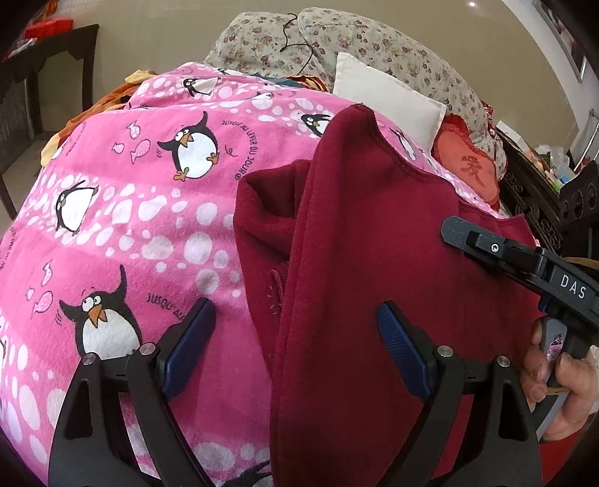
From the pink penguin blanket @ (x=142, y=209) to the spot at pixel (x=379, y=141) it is 156mm.
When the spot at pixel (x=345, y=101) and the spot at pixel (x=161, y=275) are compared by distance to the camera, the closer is the spot at pixel (x=161, y=275).
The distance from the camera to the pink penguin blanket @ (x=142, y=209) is 121mm.
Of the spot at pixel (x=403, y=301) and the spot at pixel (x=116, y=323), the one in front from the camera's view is the spot at pixel (x=116, y=323).
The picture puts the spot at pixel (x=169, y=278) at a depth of 103mm.
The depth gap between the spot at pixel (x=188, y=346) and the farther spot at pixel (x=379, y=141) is 52mm.
